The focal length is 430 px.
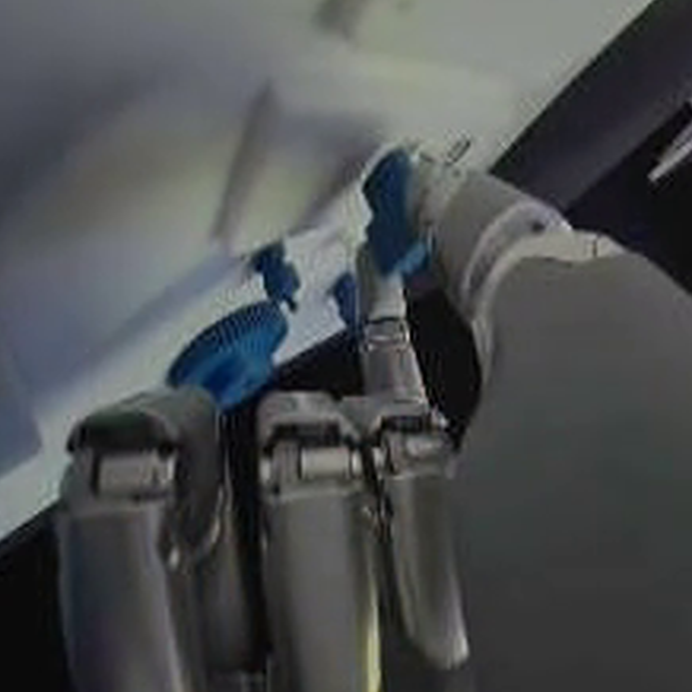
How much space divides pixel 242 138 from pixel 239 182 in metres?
0.01

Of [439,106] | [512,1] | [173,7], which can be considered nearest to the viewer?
[173,7]

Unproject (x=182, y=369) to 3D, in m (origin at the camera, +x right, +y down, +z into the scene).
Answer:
(-0.074, 0.008, 0.192)

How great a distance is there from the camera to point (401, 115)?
0.13m

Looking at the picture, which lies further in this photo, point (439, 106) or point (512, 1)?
point (439, 106)

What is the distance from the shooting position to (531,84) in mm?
159

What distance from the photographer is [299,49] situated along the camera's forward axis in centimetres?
9.0

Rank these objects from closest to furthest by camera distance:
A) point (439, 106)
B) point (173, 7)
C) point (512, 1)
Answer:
point (173, 7) < point (512, 1) < point (439, 106)

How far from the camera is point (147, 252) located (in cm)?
11.9

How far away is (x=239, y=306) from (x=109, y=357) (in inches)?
2.39

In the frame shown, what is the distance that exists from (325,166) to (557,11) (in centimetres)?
8.9

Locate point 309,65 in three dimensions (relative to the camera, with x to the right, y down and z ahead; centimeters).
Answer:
(-1.1, -5.2, 9.5)

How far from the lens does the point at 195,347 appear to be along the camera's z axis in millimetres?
189

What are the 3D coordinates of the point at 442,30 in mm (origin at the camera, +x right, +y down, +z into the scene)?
(22, -68, 101)

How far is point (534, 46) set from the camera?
0.433ft

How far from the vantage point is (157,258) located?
12.5cm

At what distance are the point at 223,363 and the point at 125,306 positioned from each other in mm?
69

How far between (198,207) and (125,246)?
2.2 cm

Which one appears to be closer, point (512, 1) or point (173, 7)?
point (173, 7)

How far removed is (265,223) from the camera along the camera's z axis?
0.14 meters

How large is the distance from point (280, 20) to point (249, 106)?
0.02 meters

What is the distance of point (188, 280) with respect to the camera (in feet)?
0.49
